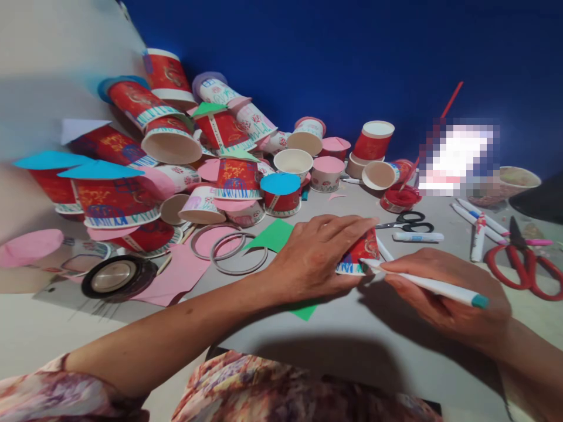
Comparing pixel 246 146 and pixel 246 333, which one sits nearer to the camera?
pixel 246 333

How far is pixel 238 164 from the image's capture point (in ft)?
0.929

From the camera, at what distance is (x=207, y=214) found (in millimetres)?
376

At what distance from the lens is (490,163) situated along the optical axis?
26.7 cm

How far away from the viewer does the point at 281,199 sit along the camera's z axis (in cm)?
31.3

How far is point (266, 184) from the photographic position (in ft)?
0.998

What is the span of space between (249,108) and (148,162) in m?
0.198

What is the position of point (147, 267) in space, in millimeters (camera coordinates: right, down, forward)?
(-185, 107, 293)

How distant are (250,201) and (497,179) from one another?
1.345 feet

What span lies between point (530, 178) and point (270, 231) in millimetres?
473

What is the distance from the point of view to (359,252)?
21.8 cm

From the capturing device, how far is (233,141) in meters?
0.312

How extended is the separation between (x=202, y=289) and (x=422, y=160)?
19.33 inches

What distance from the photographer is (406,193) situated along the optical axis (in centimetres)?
32.7

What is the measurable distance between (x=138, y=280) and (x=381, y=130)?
1.540 ft

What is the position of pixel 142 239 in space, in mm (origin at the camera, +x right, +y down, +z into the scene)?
(-188, 52, 288)

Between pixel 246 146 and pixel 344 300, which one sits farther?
pixel 246 146

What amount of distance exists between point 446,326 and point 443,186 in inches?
12.54

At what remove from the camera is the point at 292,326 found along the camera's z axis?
0.776 ft

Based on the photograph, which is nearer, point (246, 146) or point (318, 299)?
point (318, 299)

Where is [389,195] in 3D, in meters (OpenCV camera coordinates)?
(0.205, -0.040, 0.329)
